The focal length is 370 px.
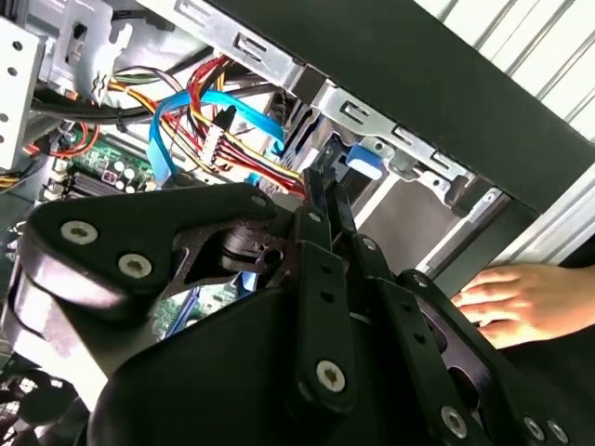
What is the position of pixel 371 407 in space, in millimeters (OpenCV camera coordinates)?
(15, 36, 71)

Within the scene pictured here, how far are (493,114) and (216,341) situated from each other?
0.456 ft

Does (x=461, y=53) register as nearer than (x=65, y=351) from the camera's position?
No

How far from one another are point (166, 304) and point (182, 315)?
0.022m

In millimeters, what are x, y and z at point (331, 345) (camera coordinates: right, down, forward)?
(7, 24, 71)

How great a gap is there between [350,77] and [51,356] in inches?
4.91

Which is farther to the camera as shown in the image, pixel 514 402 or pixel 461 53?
pixel 461 53

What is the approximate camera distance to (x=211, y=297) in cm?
39.9

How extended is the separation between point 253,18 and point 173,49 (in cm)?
18.7

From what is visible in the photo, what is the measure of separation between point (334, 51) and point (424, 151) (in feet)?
0.191

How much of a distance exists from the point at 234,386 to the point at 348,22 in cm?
12.1

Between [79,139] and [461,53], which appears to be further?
[79,139]

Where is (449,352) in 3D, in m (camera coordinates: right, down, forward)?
(0.044, 0.038, 0.105)

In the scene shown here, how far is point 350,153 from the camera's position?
16.9 cm

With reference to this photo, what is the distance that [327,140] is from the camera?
17.7cm

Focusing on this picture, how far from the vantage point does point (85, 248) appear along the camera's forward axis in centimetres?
6.7

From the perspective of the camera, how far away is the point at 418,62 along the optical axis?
5.34 inches

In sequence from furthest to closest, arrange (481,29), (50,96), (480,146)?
(481,29) > (50,96) > (480,146)

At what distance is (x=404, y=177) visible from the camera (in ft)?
0.588

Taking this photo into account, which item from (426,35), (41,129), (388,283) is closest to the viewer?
(388,283)

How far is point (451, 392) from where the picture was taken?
0.074 m

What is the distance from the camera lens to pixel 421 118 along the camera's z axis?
147 millimetres

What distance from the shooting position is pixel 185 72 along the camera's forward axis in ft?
0.943
